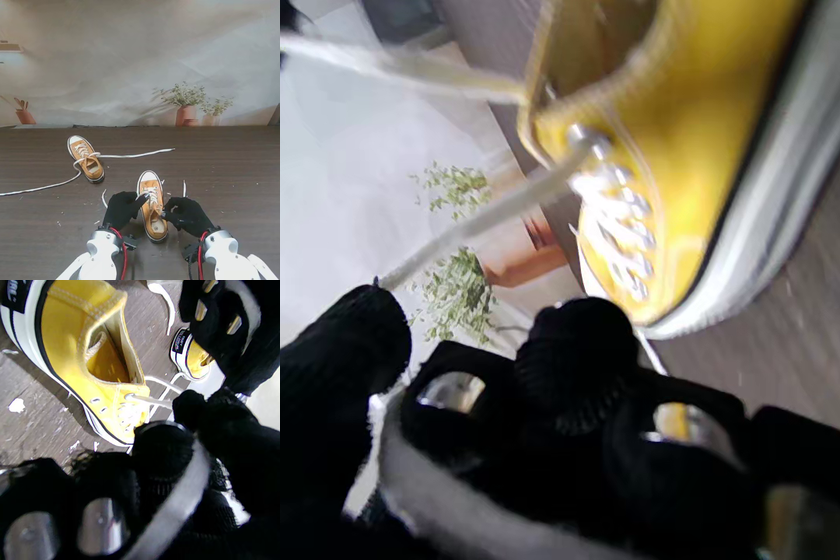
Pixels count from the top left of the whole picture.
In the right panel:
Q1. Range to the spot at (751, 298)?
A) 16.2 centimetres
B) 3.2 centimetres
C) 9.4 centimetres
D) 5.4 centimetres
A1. A

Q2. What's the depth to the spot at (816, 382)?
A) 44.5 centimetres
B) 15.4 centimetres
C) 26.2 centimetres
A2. B

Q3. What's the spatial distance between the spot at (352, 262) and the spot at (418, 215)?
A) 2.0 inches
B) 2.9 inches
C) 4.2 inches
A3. C

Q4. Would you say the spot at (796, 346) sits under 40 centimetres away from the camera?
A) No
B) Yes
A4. B

